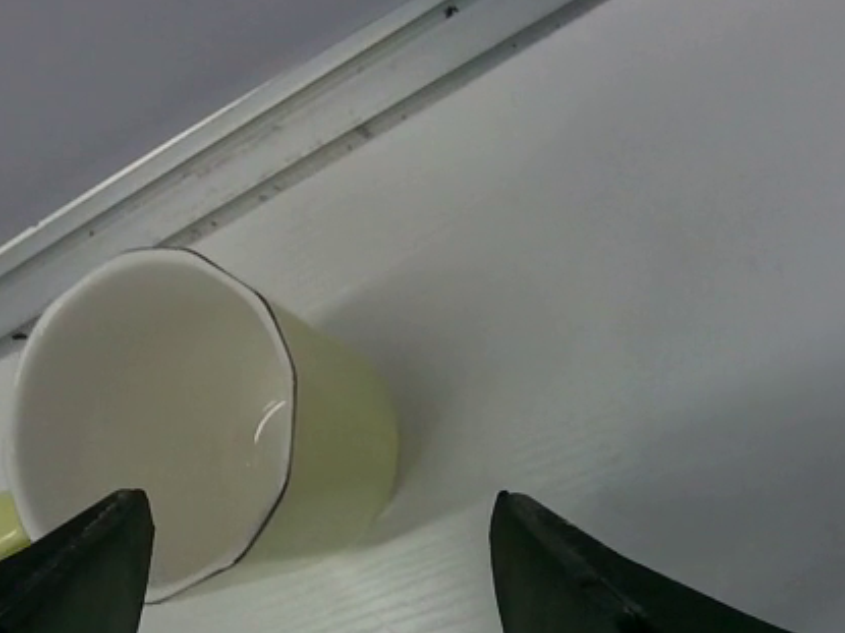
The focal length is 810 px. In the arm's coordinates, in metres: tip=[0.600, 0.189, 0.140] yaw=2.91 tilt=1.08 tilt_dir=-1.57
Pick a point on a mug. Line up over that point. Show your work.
Mug: pixel (167, 381)
Going straight down, the gripper lands at: (478, 525)
Error right in the image ≈ -0.064 m
Error up in the image ≈ 0.038 m
Image right, in the arm's axes = (cos(yaw), sin(yaw)) = (cos(2.91), sin(2.91)) = (-0.973, 0.230)
Image up, in the arm's axes = (-sin(yaw), cos(yaw)) = (-0.230, -0.973)
Move = error right × image right + error up × image up = -0.064 × (-0.973, 0.230) + 0.038 × (-0.230, -0.973) = (0.054, -0.052) m
Target = tip + move = (0.600, 0.189) + (0.054, -0.052) = (0.654, 0.137) m
Distance to move = √(0.054² + (-0.052)²) = 0.075 m
Already lined up (within 0.02 m)? 0.075 ≥ 0.02, so no
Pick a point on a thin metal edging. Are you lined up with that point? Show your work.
Thin metal edging: pixel (308, 117)
Going straight down, the gripper lands at: (478, 525)
Error right in the image ≈ -0.063 m
Error up in the image ≈ 0.163 m
Image right, in the arm's axes = (cos(yaw), sin(yaw)) = (cos(2.91), sin(2.91)) = (-0.973, 0.230)
Image up, in the arm's axes = (-sin(yaw), cos(yaw)) = (-0.230, -0.973)
Move = error right × image right + error up × image up = -0.063 × (-0.973, 0.230) + 0.163 × (-0.230, -0.973) = (0.024, -0.173) m
Target = tip + move = (0.600, 0.189) + (0.024, -0.173) = (0.624, 0.016) m
Distance to move = √(0.024² + (-0.173)²) = 0.175 m
Lined up (within 0.02 m)? 0.175 ≥ 0.02, so no
